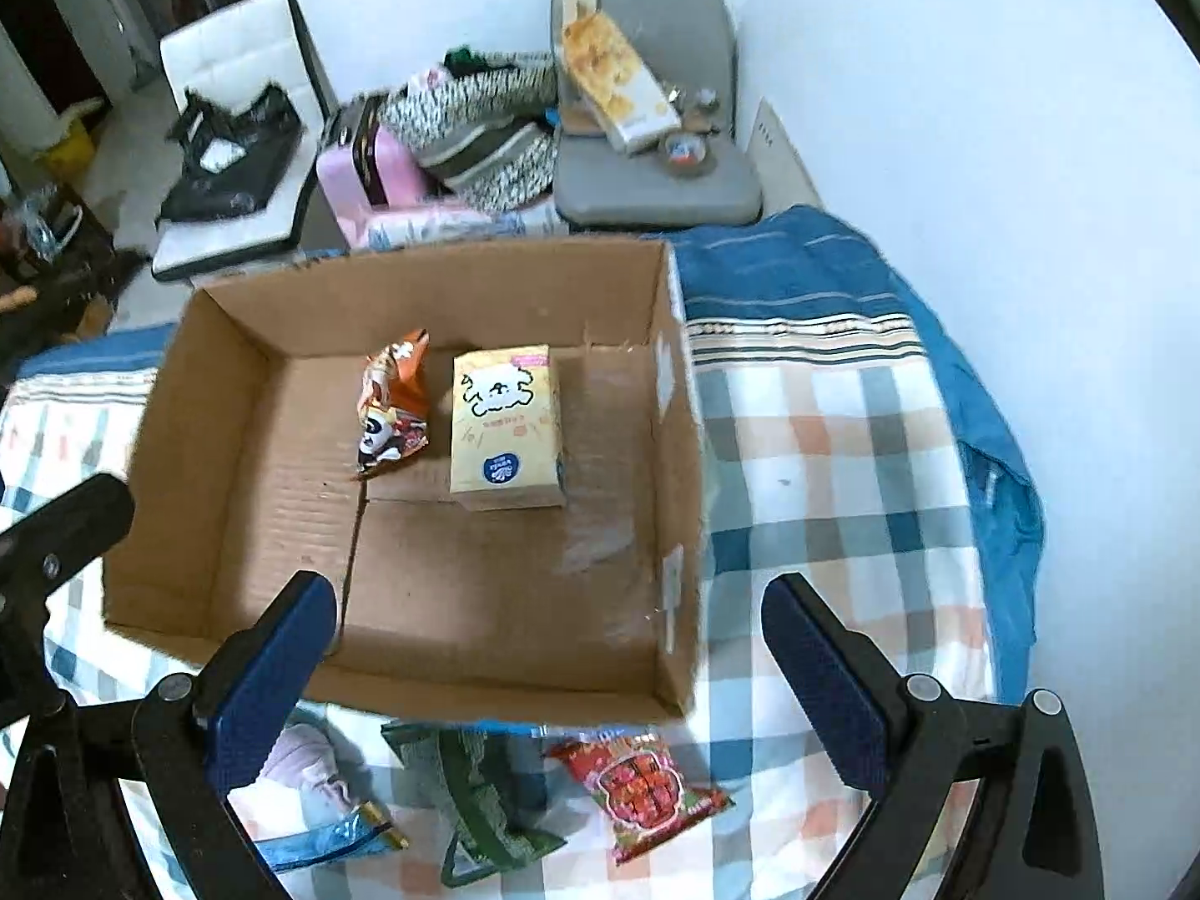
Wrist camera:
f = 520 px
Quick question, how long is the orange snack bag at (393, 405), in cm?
8.1 cm.
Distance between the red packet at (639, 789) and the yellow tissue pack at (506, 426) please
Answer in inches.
9.1 in.
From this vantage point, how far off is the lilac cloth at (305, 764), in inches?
9.8 in.
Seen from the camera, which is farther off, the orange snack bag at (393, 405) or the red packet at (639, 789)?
The orange snack bag.
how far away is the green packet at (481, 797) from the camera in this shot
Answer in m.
0.223 m.
